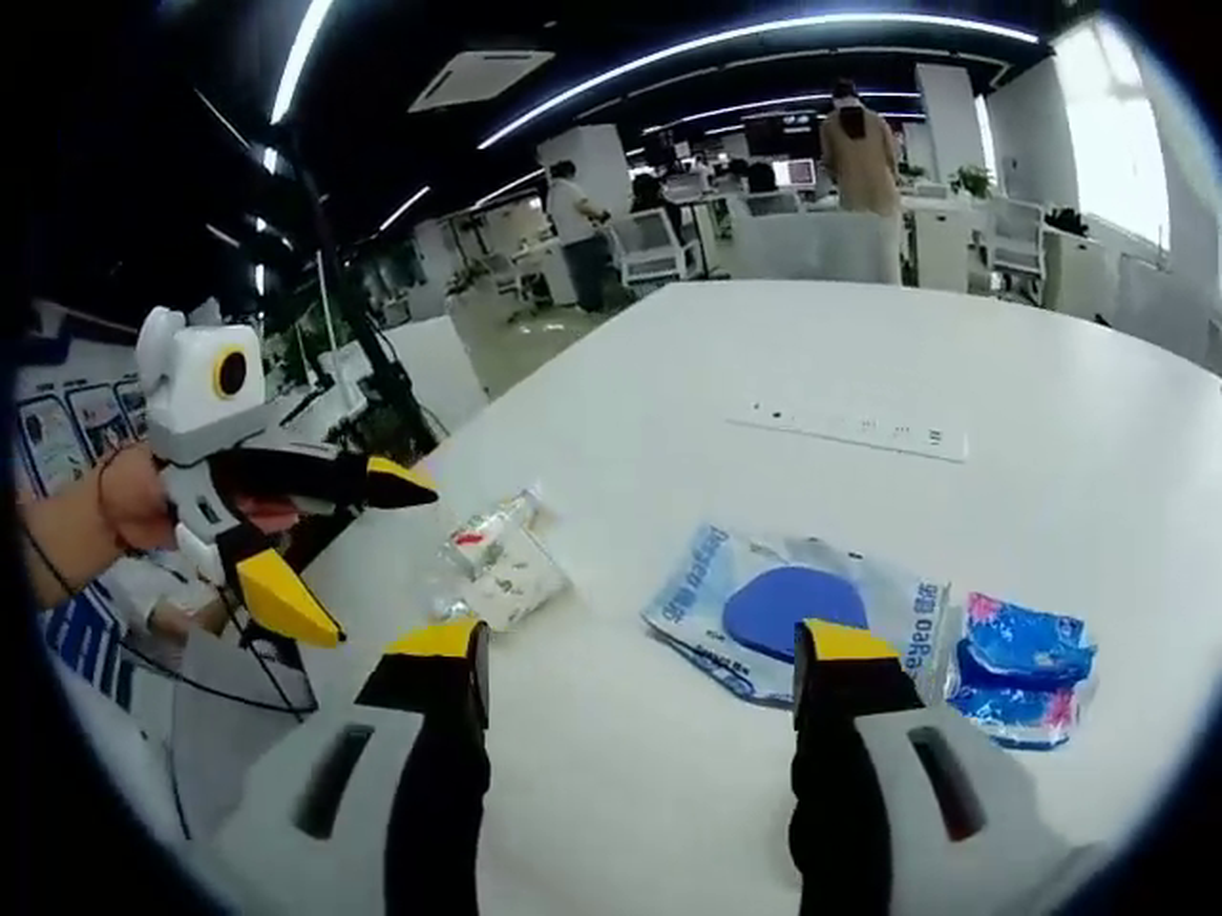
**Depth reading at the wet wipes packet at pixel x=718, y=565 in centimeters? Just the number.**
30.5

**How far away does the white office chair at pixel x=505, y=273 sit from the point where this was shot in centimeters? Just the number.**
458.7

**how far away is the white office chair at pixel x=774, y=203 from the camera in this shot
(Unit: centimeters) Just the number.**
216.9

